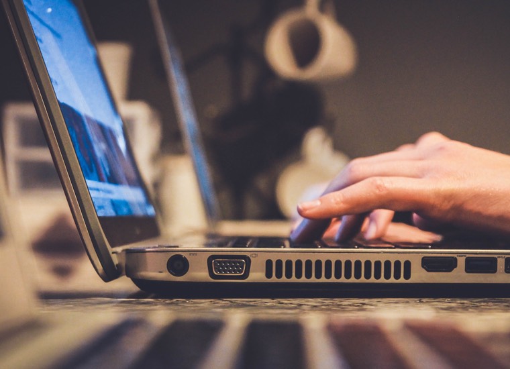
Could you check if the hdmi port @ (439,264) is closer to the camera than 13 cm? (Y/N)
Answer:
N
